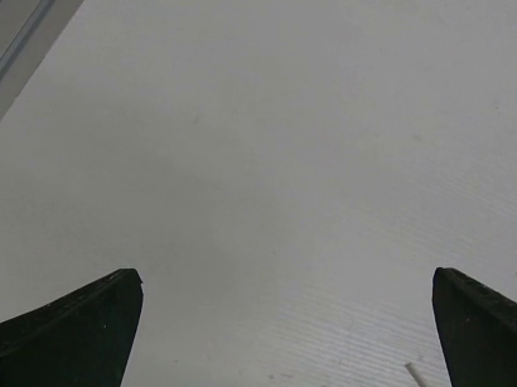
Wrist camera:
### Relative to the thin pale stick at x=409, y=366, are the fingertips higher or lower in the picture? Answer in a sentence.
The fingertips are higher in the picture.

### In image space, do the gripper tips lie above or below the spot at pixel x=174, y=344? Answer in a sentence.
In the photo, the gripper tips are above the spot at pixel x=174, y=344.

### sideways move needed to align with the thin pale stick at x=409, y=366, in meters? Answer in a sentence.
Centering the tool tip on the thin pale stick at x=409, y=366 calls for a sideways translation of 0.069m right.

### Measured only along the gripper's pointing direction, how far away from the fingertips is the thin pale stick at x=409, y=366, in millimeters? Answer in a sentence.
Only counting the approach direction, the thin pale stick at x=409, y=366 is forward of the fingertip plane by 36mm.

